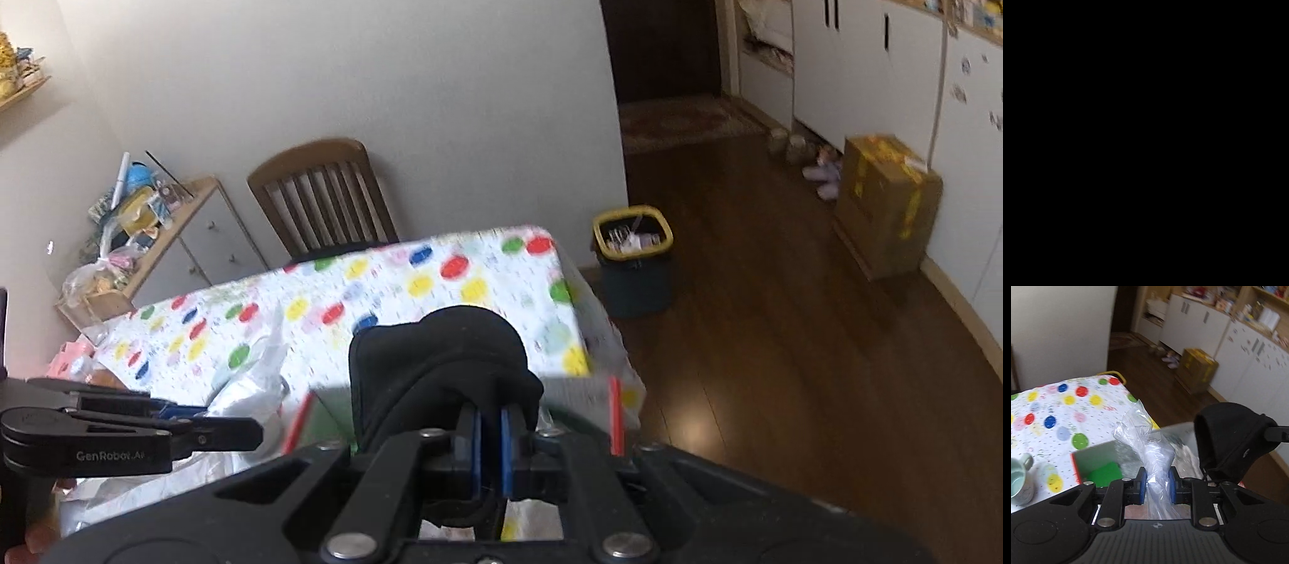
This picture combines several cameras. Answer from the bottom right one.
I'd like to know the width of the yellow-brown box @ x=1198, y=370. [m] Round it. Reply in plain English.
Probably around 0.42 m.
In this image, which is closer: the kitchen cabinets @ x=1263, y=368 or the red-edged box @ x=1094, y=461? Reply in plain English.
The red-edged box is the nearer one.
Between the yellow-brown box @ x=1198, y=370 and the kitchen cabinets @ x=1263, y=368, how far is it? [m] Round it. Reply in plain English.
I'd say 0.69 m.
how far is it the red-edged box @ x=1094, y=461 to the desk @ x=1043, y=414
[m] Round it. Reply in plain English.
0.26 m
